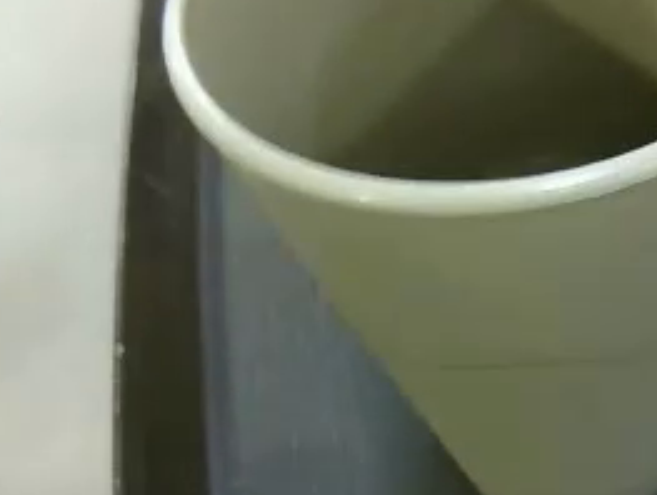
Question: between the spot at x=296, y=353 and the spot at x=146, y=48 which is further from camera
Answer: The spot at x=146, y=48.

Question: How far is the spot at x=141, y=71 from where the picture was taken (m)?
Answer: 0.343 m.

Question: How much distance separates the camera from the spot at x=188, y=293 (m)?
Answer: 0.294 m.

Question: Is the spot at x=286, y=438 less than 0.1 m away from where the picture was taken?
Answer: No.

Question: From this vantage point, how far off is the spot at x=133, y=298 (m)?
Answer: 0.279 m.

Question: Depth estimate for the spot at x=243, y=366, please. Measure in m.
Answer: 0.276 m.

